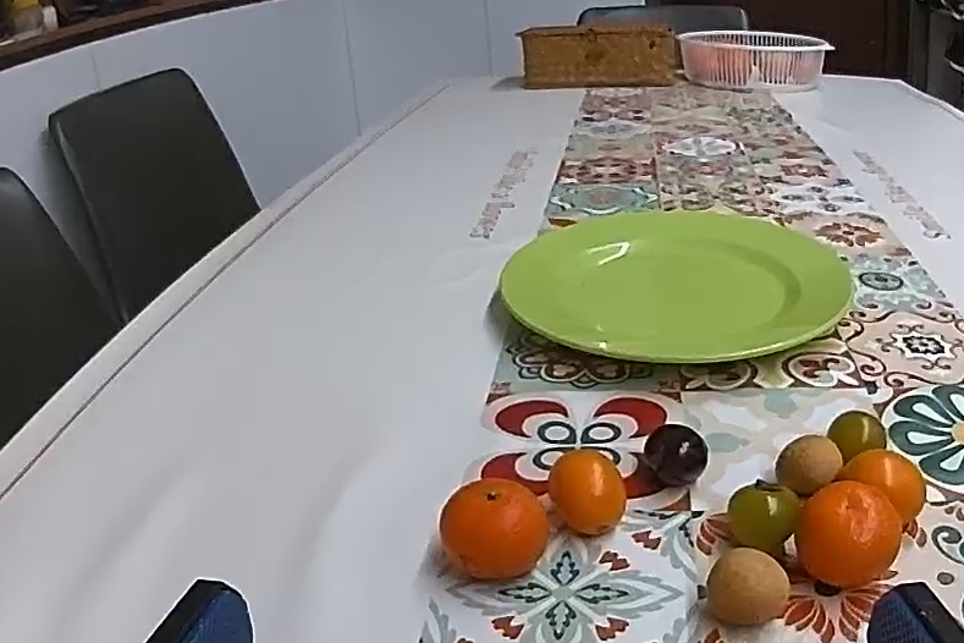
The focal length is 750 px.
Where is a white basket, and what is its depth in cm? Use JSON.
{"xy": [721, 59], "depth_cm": 112.0}
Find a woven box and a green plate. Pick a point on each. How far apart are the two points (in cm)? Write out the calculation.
Woven box: pixel (605, 53), depth ~ 115.6 cm
Green plate: pixel (645, 285), depth ~ 48.1 cm
Gap in the image plane ~ 47.0 cm
Depth gap = 115.6 - 48.1 = 67.5 cm
Straight-line distance = sqrt(gap in the image plane**2 + depth gap**2) = sqrt(47.0**2 + 67.5**2) = 82.3 cm
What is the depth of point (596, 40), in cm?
114.9
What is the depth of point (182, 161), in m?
1.12
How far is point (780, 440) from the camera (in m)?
0.34
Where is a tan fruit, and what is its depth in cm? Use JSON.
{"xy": [748, 588], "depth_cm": 24.0}
